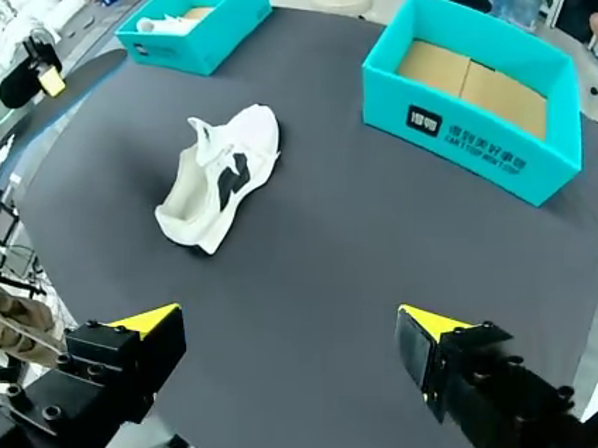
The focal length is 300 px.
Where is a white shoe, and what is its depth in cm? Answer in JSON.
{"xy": [230, 159], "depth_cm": 45.7}
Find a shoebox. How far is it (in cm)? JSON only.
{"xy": [461, 85], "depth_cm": 50.9}
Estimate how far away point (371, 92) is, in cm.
44.1
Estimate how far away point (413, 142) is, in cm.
48.3
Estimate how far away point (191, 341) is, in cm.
43.6
